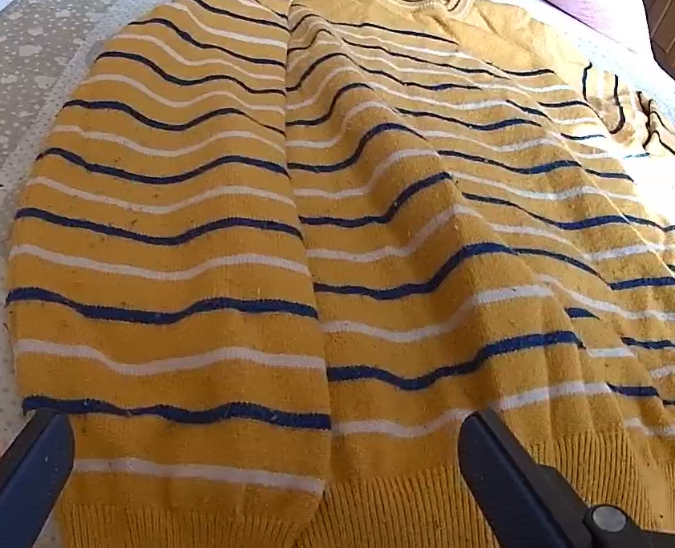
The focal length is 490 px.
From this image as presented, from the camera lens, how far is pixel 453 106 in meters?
0.325

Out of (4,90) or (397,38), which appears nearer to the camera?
(4,90)

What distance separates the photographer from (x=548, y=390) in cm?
16.6

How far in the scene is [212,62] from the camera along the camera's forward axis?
0.278 m

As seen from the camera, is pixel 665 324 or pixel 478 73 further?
pixel 478 73

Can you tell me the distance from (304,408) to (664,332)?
0.212 metres

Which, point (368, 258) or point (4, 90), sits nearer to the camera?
point (368, 258)

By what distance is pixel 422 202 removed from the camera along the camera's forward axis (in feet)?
0.692

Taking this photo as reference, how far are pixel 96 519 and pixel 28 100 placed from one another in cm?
23.9

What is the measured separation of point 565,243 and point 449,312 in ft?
0.373

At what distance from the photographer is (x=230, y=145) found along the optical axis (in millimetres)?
227

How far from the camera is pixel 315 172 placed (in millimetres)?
243

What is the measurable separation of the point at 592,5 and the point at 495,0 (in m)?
0.183

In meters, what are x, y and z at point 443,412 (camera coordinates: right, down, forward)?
(0.039, 0.049, 0.169)

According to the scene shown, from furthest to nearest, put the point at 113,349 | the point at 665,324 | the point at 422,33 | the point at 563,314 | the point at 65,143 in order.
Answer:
the point at 422,33 > the point at 665,324 > the point at 65,143 > the point at 563,314 > the point at 113,349

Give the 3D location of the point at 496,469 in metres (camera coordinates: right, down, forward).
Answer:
(0.034, 0.040, 0.093)

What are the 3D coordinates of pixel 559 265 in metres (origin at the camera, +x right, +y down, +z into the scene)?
(0.117, -0.004, 0.240)

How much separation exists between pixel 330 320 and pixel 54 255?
11.1cm

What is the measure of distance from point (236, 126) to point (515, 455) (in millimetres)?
204

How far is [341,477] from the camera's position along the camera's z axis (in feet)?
0.498

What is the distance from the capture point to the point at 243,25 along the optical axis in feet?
1.009

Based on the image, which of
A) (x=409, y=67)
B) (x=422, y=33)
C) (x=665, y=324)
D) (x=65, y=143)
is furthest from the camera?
(x=422, y=33)

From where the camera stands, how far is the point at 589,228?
0.269m
